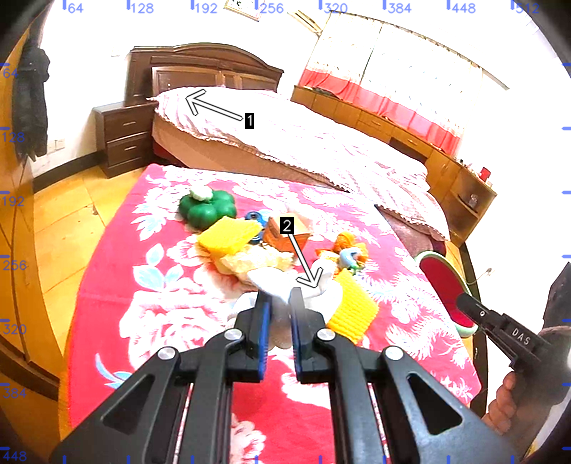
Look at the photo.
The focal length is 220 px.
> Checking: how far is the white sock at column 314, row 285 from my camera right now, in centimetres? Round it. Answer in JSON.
{"result_cm": 12}
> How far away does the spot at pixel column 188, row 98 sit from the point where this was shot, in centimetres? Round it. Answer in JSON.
{"result_cm": 125}
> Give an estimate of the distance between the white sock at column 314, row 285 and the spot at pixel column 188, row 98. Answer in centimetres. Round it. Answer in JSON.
{"result_cm": 168}
